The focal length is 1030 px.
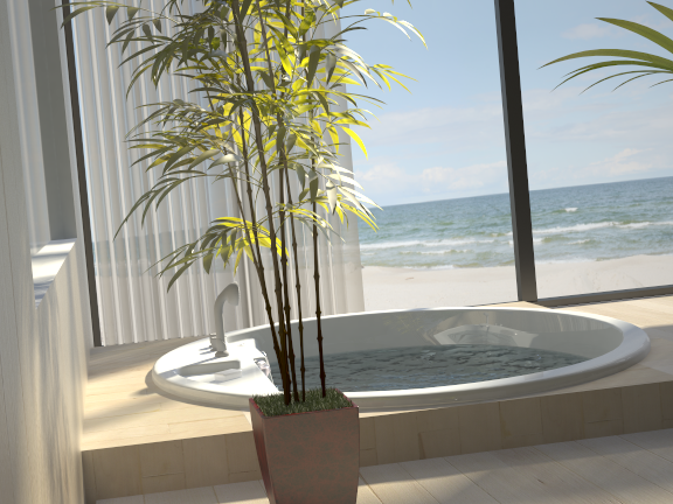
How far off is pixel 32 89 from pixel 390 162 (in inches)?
508

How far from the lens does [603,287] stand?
1557 cm

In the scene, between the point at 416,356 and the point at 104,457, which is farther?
the point at 416,356

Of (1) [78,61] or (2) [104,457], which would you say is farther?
(1) [78,61]

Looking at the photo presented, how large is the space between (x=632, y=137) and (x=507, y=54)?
36.0 ft

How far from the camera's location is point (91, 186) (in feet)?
14.7

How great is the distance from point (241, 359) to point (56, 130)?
1046 millimetres

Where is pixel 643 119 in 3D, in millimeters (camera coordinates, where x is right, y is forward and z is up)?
(4388, 15316, 1918)

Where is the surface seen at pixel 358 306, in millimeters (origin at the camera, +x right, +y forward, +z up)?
(95, 4766, -247)

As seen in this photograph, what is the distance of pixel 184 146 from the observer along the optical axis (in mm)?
2168

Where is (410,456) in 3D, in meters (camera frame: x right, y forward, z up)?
(0.18, 2.67, -0.52)

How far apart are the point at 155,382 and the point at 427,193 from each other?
1243 centimetres

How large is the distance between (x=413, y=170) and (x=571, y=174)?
2290mm

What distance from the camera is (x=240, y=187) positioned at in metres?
4.65

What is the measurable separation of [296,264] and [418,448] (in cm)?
75

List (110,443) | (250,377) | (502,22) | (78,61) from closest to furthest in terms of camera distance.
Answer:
(110,443) < (250,377) < (78,61) < (502,22)

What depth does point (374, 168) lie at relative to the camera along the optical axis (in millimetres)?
15354

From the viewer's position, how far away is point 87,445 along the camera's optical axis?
8.33 ft

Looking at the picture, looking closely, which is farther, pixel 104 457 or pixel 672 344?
pixel 672 344

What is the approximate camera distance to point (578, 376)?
112 inches

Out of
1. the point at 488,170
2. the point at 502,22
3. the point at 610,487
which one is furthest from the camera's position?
the point at 488,170

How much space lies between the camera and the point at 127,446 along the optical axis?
2510mm

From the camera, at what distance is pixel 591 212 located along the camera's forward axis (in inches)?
609
